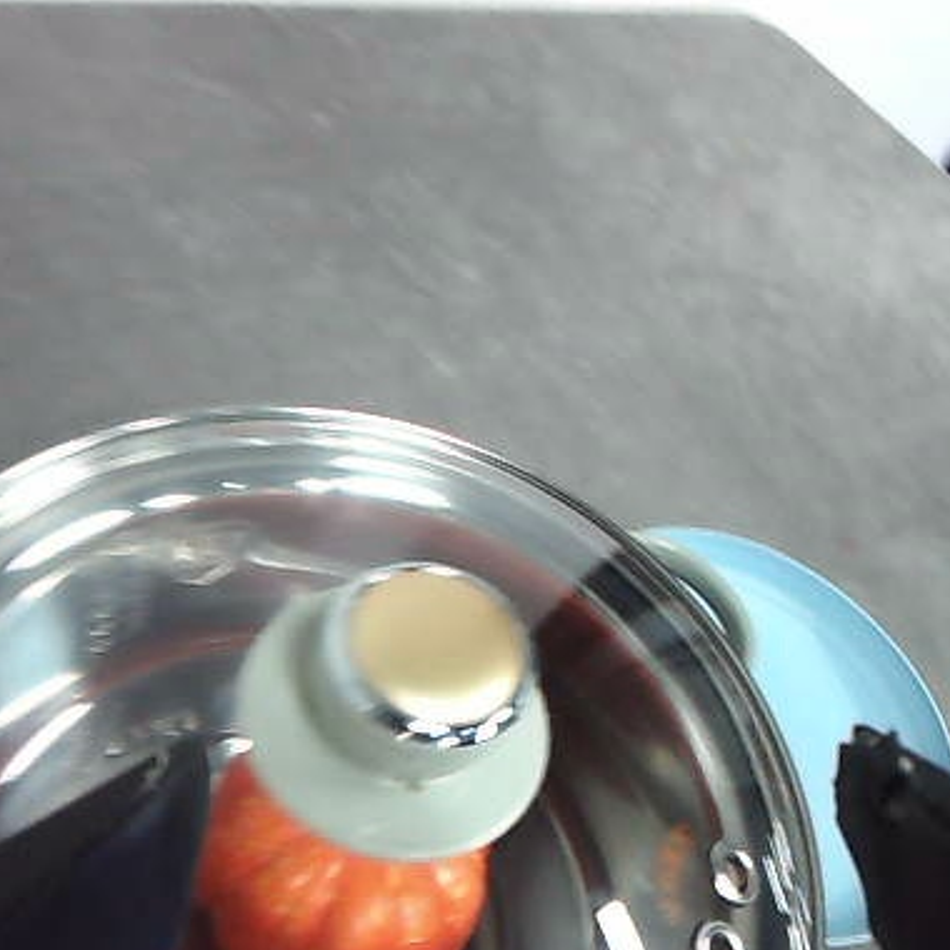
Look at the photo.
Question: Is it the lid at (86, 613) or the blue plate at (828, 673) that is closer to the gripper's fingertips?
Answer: lid

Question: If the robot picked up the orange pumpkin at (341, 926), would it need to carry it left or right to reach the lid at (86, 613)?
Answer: left

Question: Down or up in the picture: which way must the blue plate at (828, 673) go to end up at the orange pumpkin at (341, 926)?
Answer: down

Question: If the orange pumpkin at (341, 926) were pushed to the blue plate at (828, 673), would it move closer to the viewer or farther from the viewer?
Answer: farther

